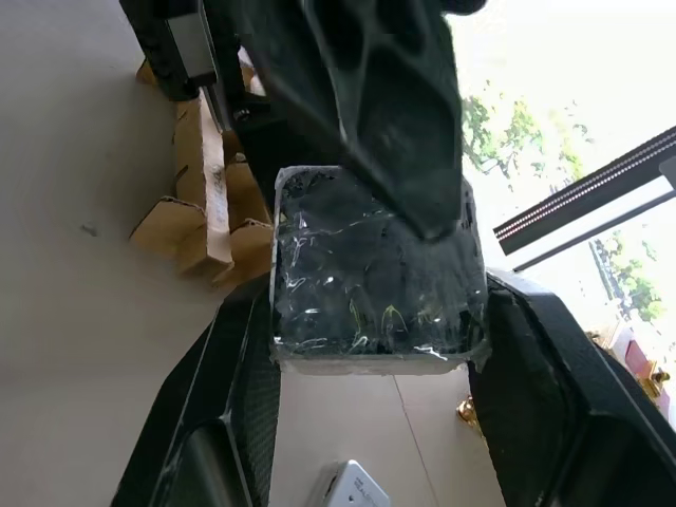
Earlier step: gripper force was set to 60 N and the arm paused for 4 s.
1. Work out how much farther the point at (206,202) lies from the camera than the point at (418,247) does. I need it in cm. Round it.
Depth difference is 15 centimetres.
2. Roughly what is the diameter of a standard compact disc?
A standard compact disc is about 12 centimetres across.
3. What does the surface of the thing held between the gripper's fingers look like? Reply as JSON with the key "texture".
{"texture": "shiny and wrinkled, like clear plastic film"}
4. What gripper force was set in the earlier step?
The gripper force was set to 60 N.
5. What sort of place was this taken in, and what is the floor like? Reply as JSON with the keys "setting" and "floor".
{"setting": "indoors, beside bright windows with greenery outside", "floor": "pale and smooth, with a thin seam line"}
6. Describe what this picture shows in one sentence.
A black two-fingered gripper holds a dark, square-looking object with a shiny, clear covering above a pale floor, with some cardboard to the left and bright windows to the right.
